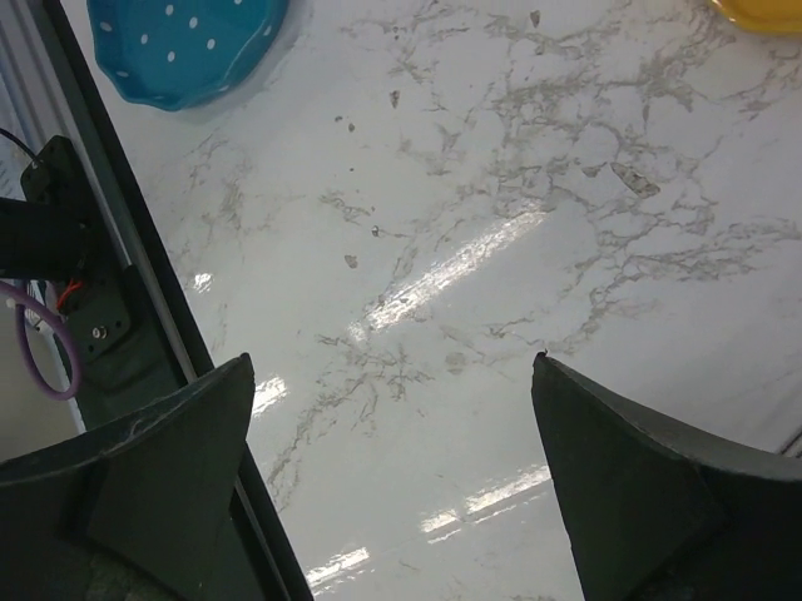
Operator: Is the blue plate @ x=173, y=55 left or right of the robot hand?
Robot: left
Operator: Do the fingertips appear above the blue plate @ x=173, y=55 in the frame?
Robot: no
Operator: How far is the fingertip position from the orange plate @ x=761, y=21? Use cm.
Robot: about 21.5 cm
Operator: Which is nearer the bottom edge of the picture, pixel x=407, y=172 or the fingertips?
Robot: the fingertips
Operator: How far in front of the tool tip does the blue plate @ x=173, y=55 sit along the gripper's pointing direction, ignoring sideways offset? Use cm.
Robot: about 30.6 cm
